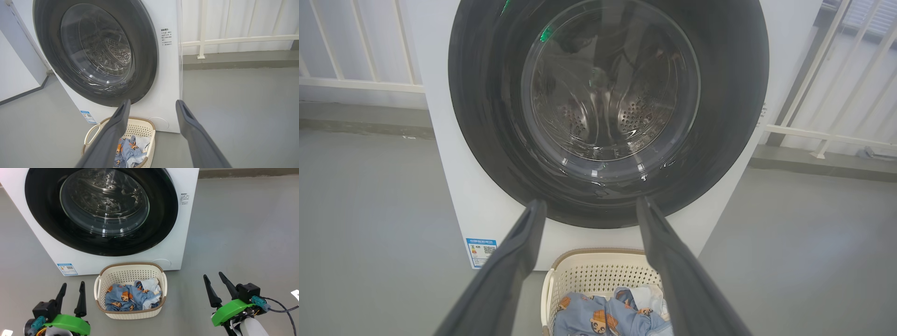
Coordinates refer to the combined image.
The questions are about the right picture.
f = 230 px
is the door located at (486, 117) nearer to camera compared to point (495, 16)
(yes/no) no
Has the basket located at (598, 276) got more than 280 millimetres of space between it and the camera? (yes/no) yes
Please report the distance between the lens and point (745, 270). about 66 centimetres
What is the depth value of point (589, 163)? about 45 centimetres
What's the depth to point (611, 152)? about 45 centimetres
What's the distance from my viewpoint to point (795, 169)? about 123 centimetres
